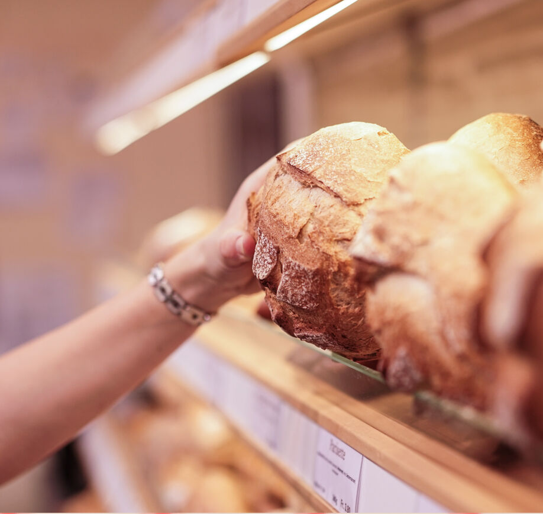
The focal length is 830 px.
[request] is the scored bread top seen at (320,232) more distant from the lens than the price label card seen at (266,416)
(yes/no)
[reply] No
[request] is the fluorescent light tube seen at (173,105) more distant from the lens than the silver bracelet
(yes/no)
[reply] Yes
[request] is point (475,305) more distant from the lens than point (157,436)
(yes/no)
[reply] No
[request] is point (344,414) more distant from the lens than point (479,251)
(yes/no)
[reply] Yes
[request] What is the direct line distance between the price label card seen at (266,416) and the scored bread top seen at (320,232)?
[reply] 226 millimeters
